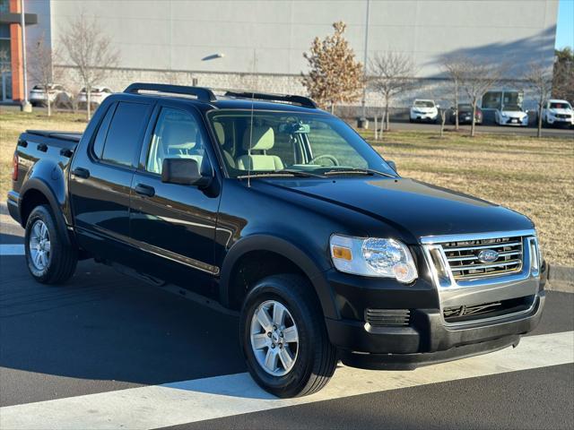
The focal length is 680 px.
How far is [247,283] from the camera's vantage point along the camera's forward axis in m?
4.60

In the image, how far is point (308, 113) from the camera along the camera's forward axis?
5.61 metres

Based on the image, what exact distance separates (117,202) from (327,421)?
2.57 meters

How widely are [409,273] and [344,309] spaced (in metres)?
0.41

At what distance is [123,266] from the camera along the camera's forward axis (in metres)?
5.60

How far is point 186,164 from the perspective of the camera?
176 inches

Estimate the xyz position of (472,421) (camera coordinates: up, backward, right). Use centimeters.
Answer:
(-123, -401, 110)

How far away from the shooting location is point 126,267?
219 inches

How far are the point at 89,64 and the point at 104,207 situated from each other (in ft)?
119

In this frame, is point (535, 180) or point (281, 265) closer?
point (281, 265)

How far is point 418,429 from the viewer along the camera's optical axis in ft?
12.7

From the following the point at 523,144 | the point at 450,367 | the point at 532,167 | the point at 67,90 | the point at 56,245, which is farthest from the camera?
the point at 67,90

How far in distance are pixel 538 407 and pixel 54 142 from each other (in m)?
4.82

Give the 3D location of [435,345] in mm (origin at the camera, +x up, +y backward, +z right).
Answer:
(-721, -3729, 820)

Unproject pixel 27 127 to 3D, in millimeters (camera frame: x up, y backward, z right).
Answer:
(3473, -26812, -10311)

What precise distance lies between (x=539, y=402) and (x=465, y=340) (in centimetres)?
92

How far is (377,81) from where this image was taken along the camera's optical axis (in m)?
38.3

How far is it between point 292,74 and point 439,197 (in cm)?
4630

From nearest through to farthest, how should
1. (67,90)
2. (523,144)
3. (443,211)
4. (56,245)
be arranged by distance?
(443,211), (56,245), (523,144), (67,90)

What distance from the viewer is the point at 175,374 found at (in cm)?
454

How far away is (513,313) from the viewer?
4078 mm

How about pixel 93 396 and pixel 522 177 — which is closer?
pixel 93 396

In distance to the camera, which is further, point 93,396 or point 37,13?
point 37,13
